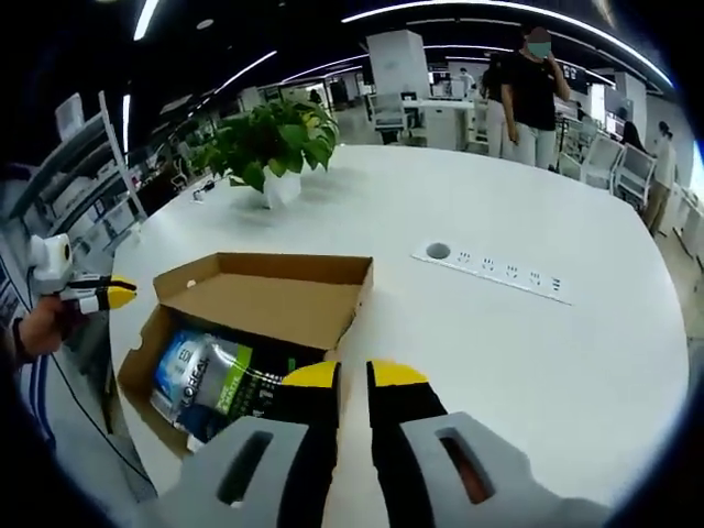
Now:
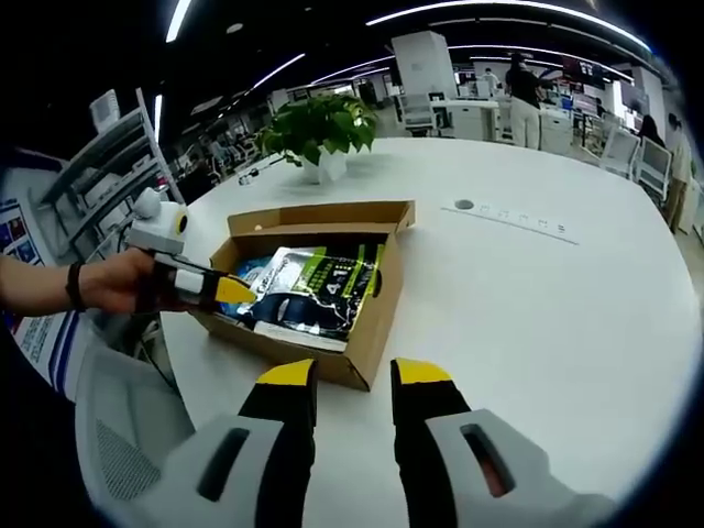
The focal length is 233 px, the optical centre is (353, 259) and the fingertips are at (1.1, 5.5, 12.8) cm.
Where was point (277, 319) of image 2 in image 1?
[207, 440]
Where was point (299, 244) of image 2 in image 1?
[226, 332]
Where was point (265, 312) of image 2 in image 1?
[194, 428]
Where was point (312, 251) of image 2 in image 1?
[236, 354]
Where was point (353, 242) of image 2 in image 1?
[282, 353]
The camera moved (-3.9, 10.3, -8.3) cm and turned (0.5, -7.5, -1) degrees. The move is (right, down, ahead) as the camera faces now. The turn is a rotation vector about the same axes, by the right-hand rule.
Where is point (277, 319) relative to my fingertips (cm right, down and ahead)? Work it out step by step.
Match in image 1: (207, 440)
Lens distortion: too large to triangulate
Depth ≈ 22.9 cm
Right of the camera ≈ -7.9 cm
Down from the camera ≈ 6.3 cm
From the fingertips = (right, down, depth) - fingertips = (-7.9, 6.3, 22.9) - (1.1, 5.5, 12.8) = (-9.0, 0.8, 10.1) cm
Between the fingers? no
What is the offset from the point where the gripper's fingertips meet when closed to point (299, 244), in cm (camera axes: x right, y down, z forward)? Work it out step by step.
Match in image 1: (226, 332)
Lens distortion: too large to triangulate
Depth ≈ 32.0 cm
Right of the camera = (x - centre x) × depth / focal length = (299 - 353) × 32.0 / 233 = -7.4 cm
Down from the camera = (y - centre y) × depth / focal length = (244 - 259) × 32.0 / 233 = -2.1 cm
From the fingertips = (right, down, depth) - fingertips = (-7.4, -2.1, 32.0) - (1.1, 5.5, 12.8) = (-8.5, -7.6, 19.2) cm
Between the fingers? no
